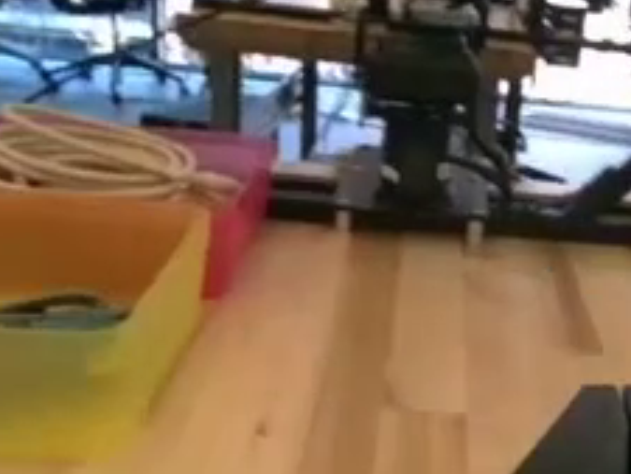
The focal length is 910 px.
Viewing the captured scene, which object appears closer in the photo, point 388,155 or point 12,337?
point 12,337

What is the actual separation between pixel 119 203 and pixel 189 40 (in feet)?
5.067

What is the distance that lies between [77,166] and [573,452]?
2.141 ft

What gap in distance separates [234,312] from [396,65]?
0.230m

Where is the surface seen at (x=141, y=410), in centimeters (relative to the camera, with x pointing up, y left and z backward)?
(-8.6, 8.1, -47.4)

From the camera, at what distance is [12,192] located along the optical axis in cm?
58.9

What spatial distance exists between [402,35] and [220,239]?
0.683ft

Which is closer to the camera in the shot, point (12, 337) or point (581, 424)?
point (581, 424)

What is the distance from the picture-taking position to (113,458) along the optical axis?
443 millimetres

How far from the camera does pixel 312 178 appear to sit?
0.818 m

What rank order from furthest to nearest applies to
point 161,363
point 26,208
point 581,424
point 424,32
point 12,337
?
point 424,32, point 26,208, point 161,363, point 12,337, point 581,424

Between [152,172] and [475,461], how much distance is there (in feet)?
1.101

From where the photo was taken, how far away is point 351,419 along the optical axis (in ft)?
1.557

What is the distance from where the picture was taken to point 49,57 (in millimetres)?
4809

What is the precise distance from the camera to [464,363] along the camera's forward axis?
1.749 ft

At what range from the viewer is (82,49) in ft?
15.682

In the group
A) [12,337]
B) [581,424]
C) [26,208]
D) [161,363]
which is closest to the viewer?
[581,424]

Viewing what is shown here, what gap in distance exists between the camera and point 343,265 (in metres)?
0.682

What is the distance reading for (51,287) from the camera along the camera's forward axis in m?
0.606

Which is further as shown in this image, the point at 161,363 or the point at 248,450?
the point at 161,363

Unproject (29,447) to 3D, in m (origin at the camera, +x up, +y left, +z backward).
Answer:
(-0.094, 0.123, -0.441)

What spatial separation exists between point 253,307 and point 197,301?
0.146 ft

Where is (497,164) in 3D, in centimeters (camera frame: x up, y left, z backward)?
(6.1, -15.2, -75.2)
